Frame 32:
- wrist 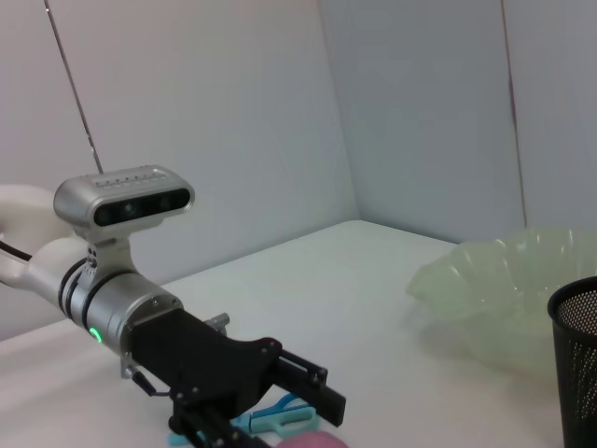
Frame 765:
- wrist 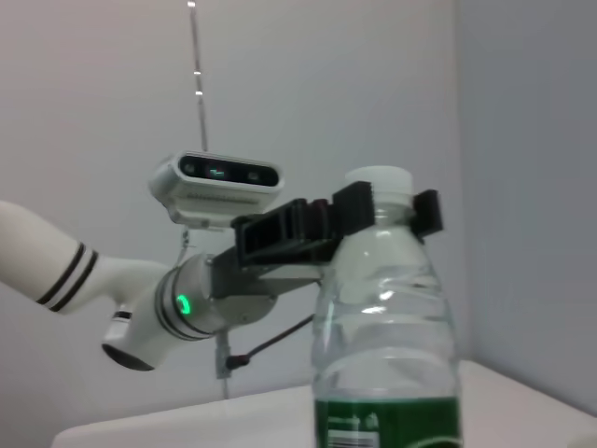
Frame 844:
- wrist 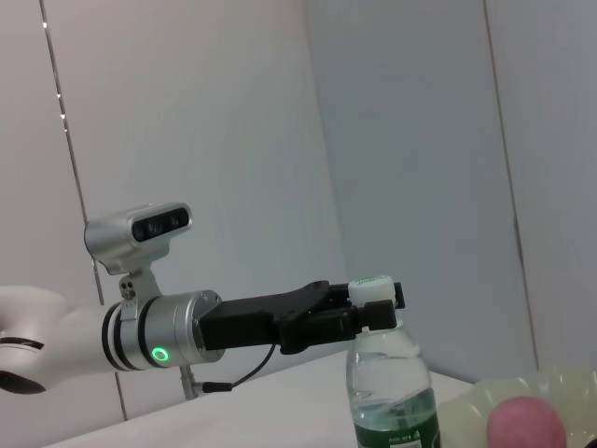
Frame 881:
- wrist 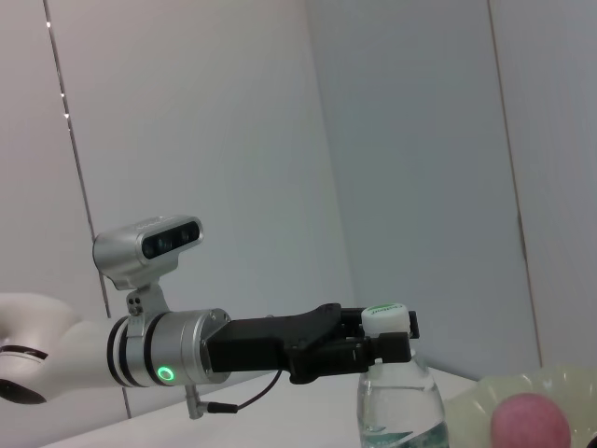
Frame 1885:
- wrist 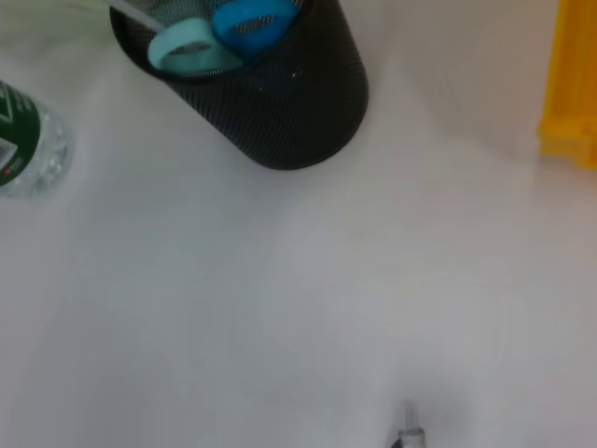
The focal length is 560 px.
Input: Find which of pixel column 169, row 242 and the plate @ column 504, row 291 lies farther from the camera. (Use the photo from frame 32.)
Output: Pixel column 169, row 242 is further away.
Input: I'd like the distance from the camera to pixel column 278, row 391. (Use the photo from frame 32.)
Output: 49.6 centimetres or so.
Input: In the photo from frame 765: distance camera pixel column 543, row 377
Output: Looks like 73.9 centimetres.
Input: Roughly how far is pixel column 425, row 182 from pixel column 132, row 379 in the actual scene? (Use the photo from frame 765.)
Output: Looks like 50.6 centimetres.
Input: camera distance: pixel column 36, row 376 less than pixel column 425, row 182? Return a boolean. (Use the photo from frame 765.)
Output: true
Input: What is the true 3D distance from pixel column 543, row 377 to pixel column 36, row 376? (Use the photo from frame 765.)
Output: Best guess: 65.1 centimetres.
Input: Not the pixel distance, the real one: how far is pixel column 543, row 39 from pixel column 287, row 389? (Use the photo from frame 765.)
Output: Around 56.6 centimetres, point to point.
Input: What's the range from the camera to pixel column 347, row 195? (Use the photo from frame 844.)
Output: Maybe 91.7 centimetres.
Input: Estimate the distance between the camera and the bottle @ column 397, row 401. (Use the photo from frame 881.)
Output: The depth is 37.7 centimetres.
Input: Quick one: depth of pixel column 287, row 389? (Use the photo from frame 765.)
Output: 80.5 centimetres from the camera.
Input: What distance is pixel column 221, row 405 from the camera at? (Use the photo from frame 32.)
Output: 33.2 centimetres.
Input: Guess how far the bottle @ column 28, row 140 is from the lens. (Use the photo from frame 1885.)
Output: That's 30.0 centimetres.
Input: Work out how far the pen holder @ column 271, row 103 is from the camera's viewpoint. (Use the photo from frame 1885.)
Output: It's roughly 22.1 centimetres from the lens.
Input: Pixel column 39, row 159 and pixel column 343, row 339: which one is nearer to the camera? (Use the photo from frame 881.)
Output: Pixel column 343, row 339 is nearer the lens.
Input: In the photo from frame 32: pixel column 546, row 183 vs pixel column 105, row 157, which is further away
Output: That's pixel column 105, row 157.
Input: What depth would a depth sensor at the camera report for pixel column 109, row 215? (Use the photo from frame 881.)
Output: I'd say 78.8 centimetres.
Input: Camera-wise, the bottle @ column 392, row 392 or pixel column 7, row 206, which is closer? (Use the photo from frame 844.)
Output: Should be the bottle @ column 392, row 392.
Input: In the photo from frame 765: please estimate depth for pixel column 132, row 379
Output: Around 76.4 centimetres.
